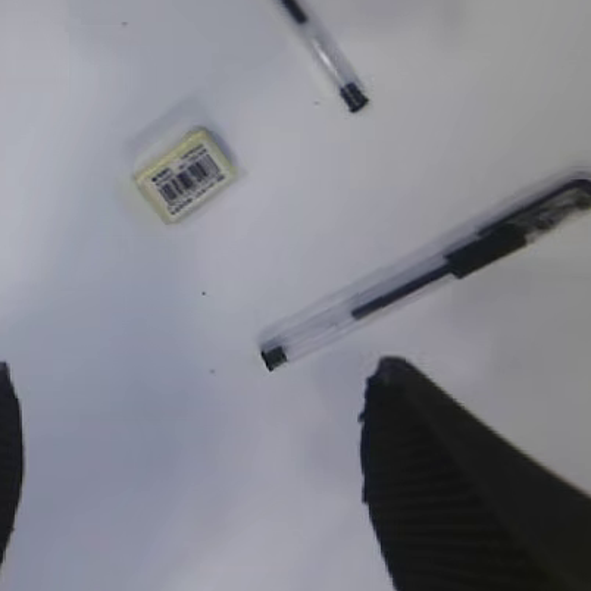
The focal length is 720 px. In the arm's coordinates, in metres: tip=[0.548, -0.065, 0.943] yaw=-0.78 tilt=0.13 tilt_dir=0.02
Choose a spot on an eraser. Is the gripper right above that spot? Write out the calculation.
Eraser: pixel (187, 174)
Where the gripper would land: (144, 172)
Error right in the picture ≈ 0.015 m
Error up in the picture ≈ -0.001 m
Picture right, in the arm's axes = (cos(yaw), sin(yaw)) = (cos(-0.78), sin(-0.78)) = (0.711, -0.703)
Picture up, in the arm's axes = (-sin(yaw), cos(yaw)) = (0.703, 0.711)
Move = error right × picture right + error up × picture up = 0.015 × (0.711, -0.703) + (-0.001) × (0.703, 0.711) = (0.010, -0.011) m
Goal = tip + move = (0.548, -0.065) + (0.010, -0.011) = (0.558, -0.076) m
Distance to move = √(0.010² + (-0.011)²) = 0.015 m
Lined up (within 0.02 m)? 0.015 < 0.02, so yes
